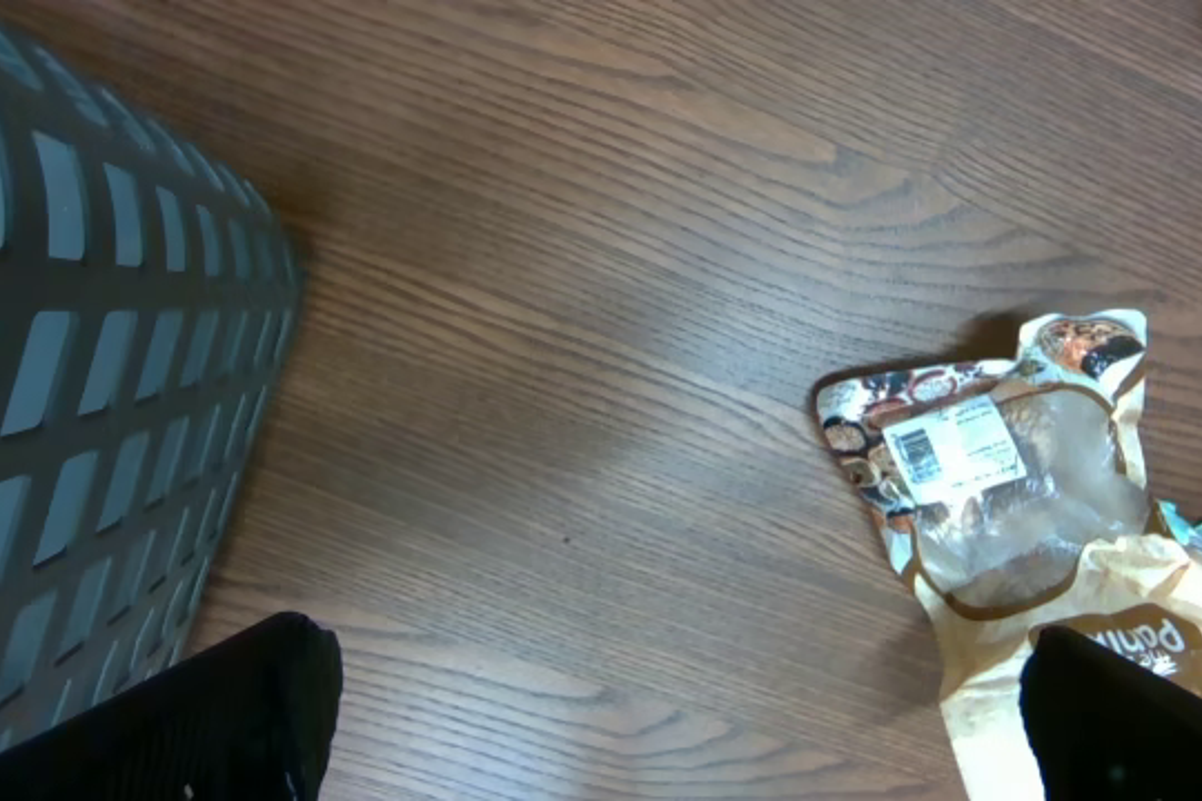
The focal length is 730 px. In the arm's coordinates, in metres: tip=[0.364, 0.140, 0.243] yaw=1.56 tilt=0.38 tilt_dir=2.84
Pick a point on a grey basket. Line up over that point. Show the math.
Grey basket: at (130, 277)
Spot straight below the gripper: (614, 422)
Error right in the picture ~ -0.120 m
Error up in the picture ~ 0.056 m
Picture right, in the arm's axes = (cos(yaw), sin(yaw)) = (cos(1.56), sin(1.56)) = (0.011, 1.000)
Picture up, in the arm's axes = (-sin(yaw), cos(yaw)) = (-1.000, 0.011)
Move = error right * picture right + error up * picture up = -0.120 * (0.011, 1.000) + 0.056 * (-1.000, 0.011) = (-0.057, -0.119) m
New position = tip + move = (0.364, 0.140) + (-0.057, -0.119) = (0.307, 0.021) m
Length of the move = sqrt((-0.057)**2 + (-0.119)**2) = 0.132 m
Lined up to begin with (within 0.02 m)? 0.132 >= 0.02, so no
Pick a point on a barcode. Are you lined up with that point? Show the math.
Barcode: at (918, 452)
Spot straight below the gripper: (614, 422)
Error right in the picture ~ 0.133 m
Error up in the picture ~ -0.009 m
Picture right, in the arm's axes = (cos(yaw), sin(yaw)) = (cos(1.56), sin(1.56)) = (0.011, 1.000)
Picture up, in the arm's axes = (-sin(yaw), cos(yaw)) = (-1.000, 0.011)
Move = error right * picture right + error up * picture up = 0.133 * (0.011, 1.000) + (-0.009) * (-1.000, 0.011) = (0.010, 0.133) m
New position = tip + move = (0.364, 0.140) + (0.010, 0.133) = (0.374, 0.273) m
Length of the move = sqrt(0.010**2 + 0.133**2) = 0.133 m
Lined up (within 0.02 m)? 0.133 >= 0.02, so no
